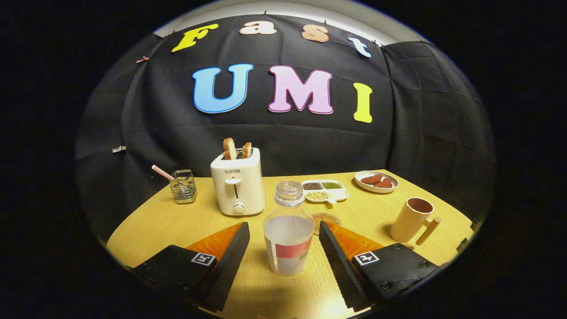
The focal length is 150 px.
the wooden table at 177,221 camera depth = 11 in
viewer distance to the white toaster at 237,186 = 12 in
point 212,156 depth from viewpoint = 25 in
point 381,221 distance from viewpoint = 12 in
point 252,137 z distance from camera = 26 in
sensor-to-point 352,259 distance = 3 in
